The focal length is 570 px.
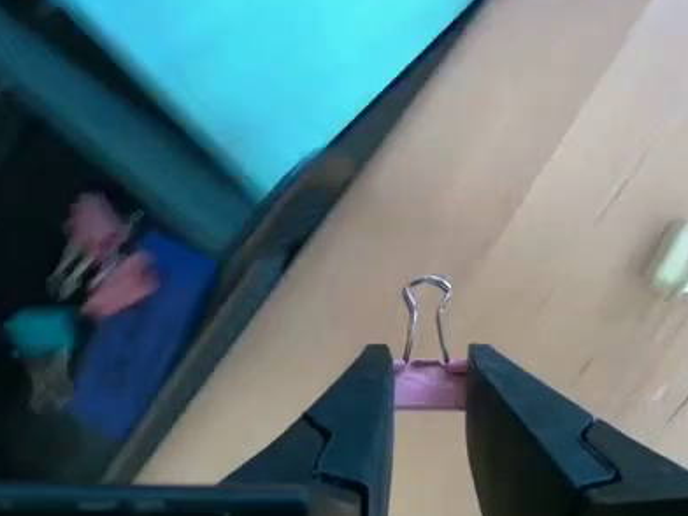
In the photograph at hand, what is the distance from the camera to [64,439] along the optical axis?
15.1cm

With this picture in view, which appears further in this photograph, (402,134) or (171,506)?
(402,134)

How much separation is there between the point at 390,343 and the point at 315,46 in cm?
7.5

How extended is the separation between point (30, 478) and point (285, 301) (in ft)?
0.28

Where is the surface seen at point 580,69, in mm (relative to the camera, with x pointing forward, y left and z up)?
(138, -58, 46)

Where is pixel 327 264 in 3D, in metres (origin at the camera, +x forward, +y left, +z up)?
(0.147, 0.004, -0.002)

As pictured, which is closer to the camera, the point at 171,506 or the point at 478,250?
the point at 171,506

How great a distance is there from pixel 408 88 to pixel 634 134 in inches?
2.24

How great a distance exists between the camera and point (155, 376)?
0.14 m

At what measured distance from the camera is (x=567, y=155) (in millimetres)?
140

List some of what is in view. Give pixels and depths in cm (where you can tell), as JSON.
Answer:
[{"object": "silver wire handle", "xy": [427, 295]}, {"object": "small pink binder clip", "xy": [429, 387], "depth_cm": 10.0}]

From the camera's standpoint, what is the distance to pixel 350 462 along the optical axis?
0.204ft

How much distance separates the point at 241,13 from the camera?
0.441ft

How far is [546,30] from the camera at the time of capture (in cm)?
13.9

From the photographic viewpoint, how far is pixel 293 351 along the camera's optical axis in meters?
0.15

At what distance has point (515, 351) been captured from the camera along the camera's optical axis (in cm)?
14.3

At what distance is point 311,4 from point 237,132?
0.112ft
